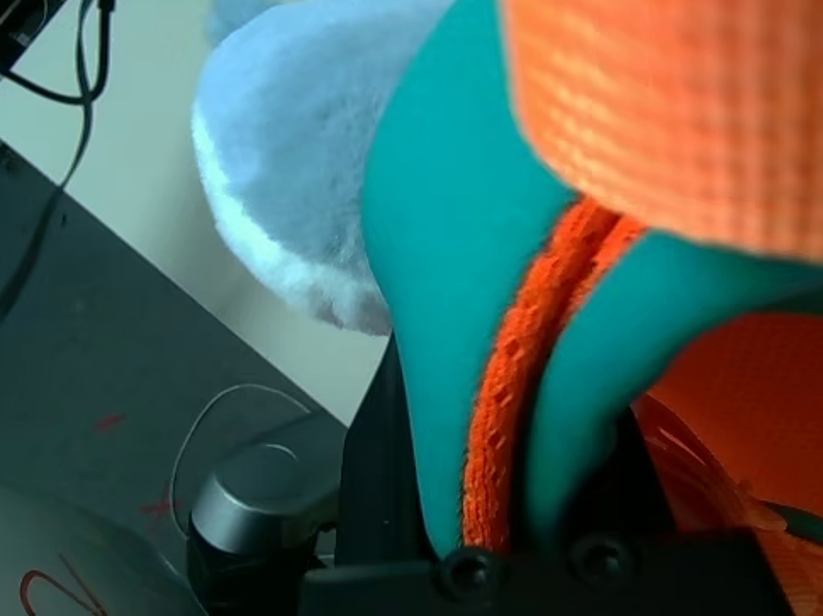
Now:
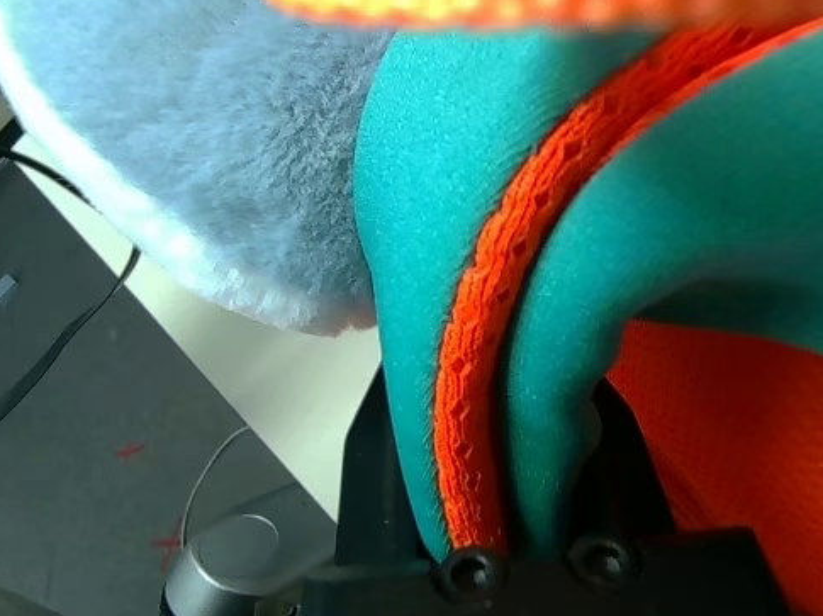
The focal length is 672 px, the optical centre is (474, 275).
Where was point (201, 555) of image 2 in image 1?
[225, 481]
